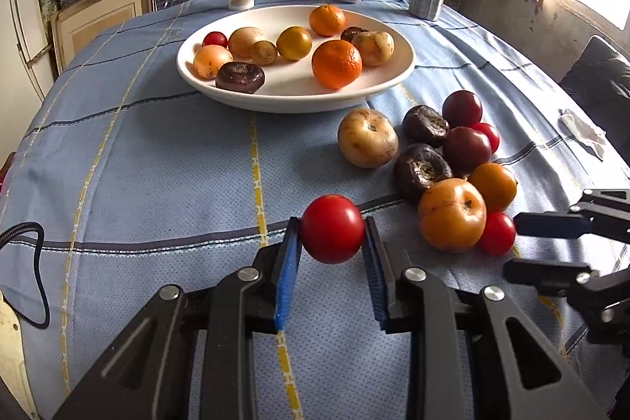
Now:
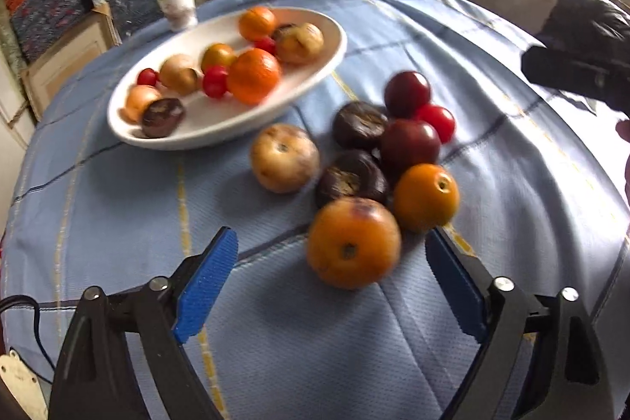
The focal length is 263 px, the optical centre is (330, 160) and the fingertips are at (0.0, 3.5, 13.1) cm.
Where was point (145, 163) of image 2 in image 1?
[208, 119]
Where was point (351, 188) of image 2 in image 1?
[427, 173]
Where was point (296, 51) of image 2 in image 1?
[372, 53]
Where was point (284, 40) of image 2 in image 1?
[363, 40]
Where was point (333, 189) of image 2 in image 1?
[416, 171]
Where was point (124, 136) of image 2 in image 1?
[202, 84]
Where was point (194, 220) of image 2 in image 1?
[268, 179]
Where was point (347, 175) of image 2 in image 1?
[421, 163]
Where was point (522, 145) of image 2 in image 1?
[545, 169]
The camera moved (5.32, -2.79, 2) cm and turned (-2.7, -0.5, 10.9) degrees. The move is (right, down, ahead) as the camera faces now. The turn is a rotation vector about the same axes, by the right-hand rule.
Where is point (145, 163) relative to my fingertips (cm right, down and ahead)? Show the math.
Match in image 1: (208, 119)
Lens distortion: too large to triangulate
Depth ~ 19.0 cm
Right of the camera ~ -16.4 cm
Down from the camera ~ 0.3 cm
From the fingertips = (right, down, depth) - fingertips = (-16.4, 0.3, 19.0) - (0.0, 3.5, 13.1) = (-16.4, -3.2, 5.9) cm
Would the fingertips close on that exact spot? no
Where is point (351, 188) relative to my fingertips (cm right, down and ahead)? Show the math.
Match in image 1: (427, 173)
Lens distortion: small
Corrected for the turn = (427, 173) rotated by (2.7, 0.5, -10.9) degrees = (429, 142)
Parallax in x = 429 - 351 = 78 px
Pixels from centre = 429 - 330 = 99 px
Depth = (focal length * move right - pixels from centre * move ahead) / parallax = (263 * 5.32 - 99 * 2) / 78 = (1399.16 - 198) / 78 = 1201.16 / 78 = 15.4 cm
Right of the camera = (x - centre x) * depth / focal length = (351 - 330) * 15.4 / 263 = 1.2 cm
Down from the camera = (y - centre y) * depth / focal length = (188 - 160) * 15.4 / 263 = 1.6 cm
From the fingertips = (right, down, depth) - fingertips = (1.2, 1.6, 15.4) - (0.0, 3.5, 13.1) = (1.2, -1.9, 2.3) cm
Would the fingertips close on that exact spot? no
